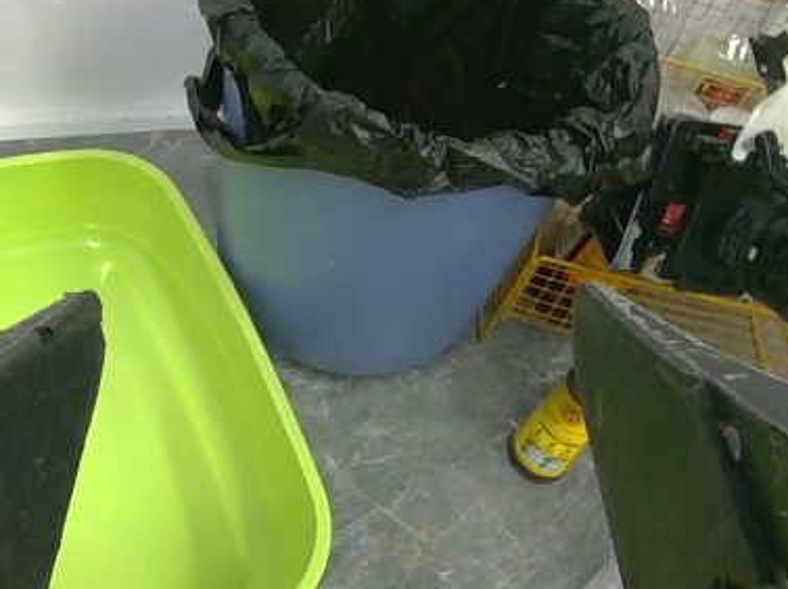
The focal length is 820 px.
The green basin at (197, 527) sideways from the fingers: how far?
9.1 cm left

Camera distance of the green basin at (197, 527)?
roughly 51.0 cm

